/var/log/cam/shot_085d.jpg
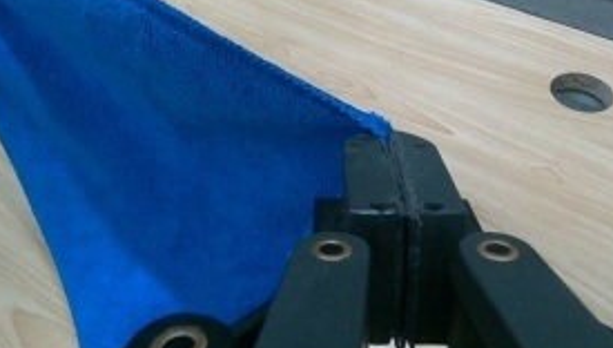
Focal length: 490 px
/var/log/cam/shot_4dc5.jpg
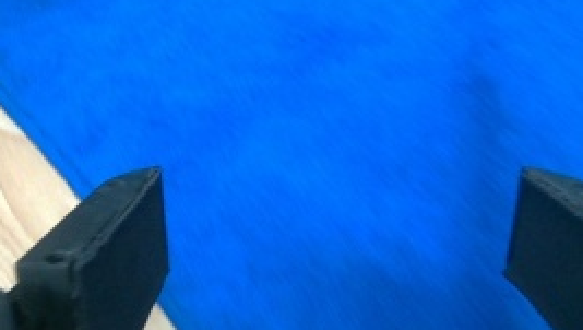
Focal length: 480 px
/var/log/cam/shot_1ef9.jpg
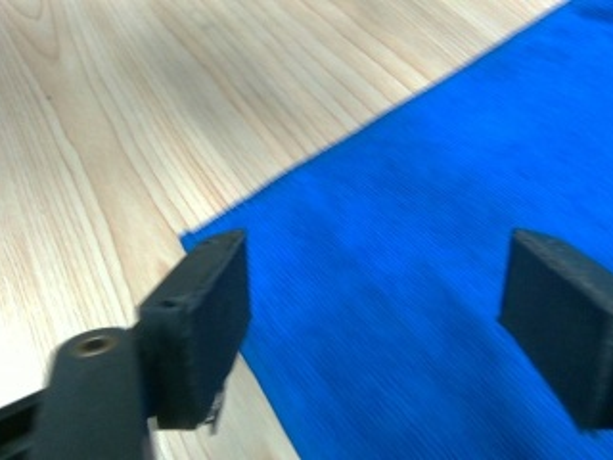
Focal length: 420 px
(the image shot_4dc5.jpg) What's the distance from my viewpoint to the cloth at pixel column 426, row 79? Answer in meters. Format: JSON {"value_m": 0.168}
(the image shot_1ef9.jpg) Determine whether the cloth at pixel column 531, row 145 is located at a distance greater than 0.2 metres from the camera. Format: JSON {"value": false}
